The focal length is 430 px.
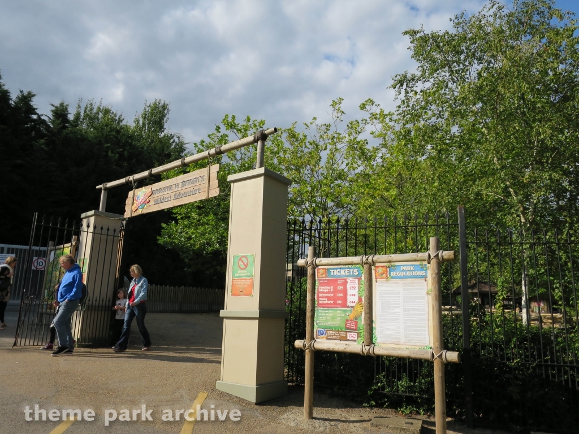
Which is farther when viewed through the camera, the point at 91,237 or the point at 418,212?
the point at 418,212

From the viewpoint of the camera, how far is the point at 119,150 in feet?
94.9

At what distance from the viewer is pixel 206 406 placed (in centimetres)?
576

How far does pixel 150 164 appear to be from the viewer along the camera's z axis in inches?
1185

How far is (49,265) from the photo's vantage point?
11.8 meters

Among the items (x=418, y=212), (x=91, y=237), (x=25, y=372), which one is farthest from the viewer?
(x=418, y=212)

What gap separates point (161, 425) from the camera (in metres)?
5.04

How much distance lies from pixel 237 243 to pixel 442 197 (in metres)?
8.49

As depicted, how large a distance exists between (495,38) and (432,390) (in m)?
12.4

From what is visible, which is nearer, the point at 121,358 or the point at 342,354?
the point at 342,354

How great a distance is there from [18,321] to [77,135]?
69.6 feet

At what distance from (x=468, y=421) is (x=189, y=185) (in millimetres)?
6155

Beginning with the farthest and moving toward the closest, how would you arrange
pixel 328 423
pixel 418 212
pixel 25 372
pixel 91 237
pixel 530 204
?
pixel 418 212 → pixel 530 204 → pixel 91 237 → pixel 25 372 → pixel 328 423

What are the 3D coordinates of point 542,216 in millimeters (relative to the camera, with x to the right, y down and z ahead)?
(6832, -23, 11641)

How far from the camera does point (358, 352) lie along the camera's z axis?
17.4 feet

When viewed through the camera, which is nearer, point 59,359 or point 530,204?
point 59,359

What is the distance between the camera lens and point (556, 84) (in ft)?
42.0

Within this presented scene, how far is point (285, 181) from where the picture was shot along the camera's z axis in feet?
23.4

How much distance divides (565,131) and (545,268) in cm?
384

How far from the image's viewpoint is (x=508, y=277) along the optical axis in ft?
42.8

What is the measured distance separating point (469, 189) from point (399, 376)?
834 centimetres

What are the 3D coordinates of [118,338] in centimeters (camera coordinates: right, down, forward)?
(-390, 278, 984)

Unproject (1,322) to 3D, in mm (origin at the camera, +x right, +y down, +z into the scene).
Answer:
(-7345, 2703, 10992)
